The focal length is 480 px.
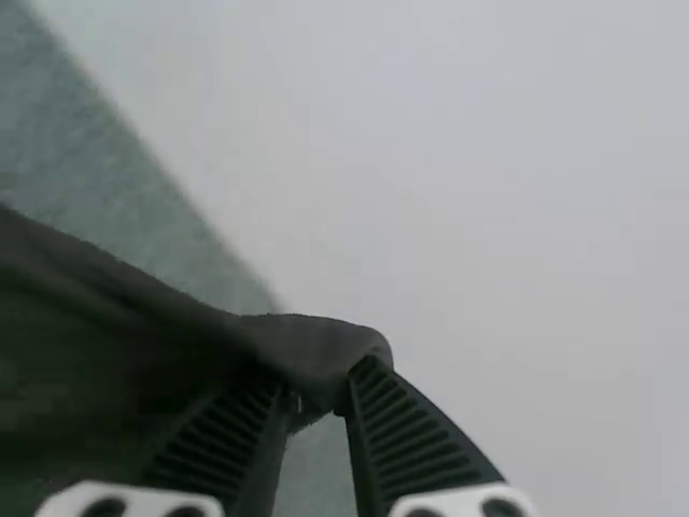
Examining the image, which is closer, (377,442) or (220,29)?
(377,442)

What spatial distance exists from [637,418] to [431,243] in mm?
204

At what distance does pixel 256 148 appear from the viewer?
0.321 meters

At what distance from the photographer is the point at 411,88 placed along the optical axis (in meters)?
0.264

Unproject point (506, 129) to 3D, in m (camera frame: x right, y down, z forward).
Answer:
(0.082, -0.070, 0.262)

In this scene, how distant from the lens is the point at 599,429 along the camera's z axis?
0.375 metres

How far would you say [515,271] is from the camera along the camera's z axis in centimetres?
31.3

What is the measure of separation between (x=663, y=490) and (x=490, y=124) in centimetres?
34.3

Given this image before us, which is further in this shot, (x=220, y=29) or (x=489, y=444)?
(x=489, y=444)

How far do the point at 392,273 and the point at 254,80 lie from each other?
0.157m

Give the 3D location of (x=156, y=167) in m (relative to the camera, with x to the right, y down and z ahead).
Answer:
(-0.139, -0.064, 0.343)

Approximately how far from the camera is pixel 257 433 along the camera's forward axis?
93 mm

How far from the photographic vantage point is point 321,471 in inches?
15.47

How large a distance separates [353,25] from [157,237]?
185 millimetres

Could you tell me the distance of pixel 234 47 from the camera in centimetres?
28.4

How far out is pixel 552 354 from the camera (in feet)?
1.133

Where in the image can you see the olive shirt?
[130,335]

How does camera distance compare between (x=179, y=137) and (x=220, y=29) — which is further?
(x=179, y=137)
